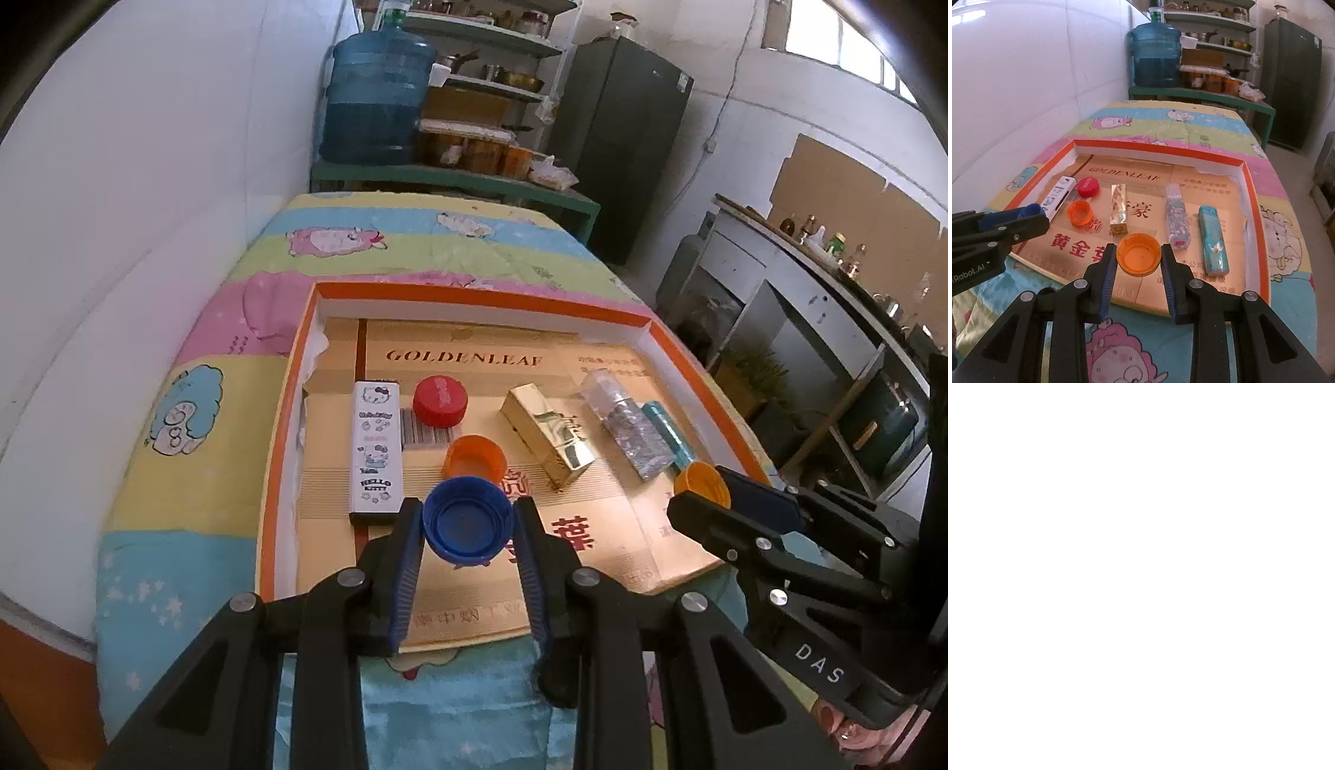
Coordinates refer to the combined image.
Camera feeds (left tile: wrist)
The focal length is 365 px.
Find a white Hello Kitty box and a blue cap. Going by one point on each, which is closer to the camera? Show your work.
White Hello Kitty box: at (375, 449), depth ≈ 16.7 cm
Blue cap: at (467, 526), depth ≈ 11.8 cm
Depths: 11.8 < 16.7
Answer: blue cap
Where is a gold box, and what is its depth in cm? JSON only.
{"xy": [548, 439], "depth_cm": 18.8}
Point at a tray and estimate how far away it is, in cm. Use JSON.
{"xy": [636, 324], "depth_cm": 31.1}
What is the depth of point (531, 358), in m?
0.270
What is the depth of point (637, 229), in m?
1.911
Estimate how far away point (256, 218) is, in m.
0.369
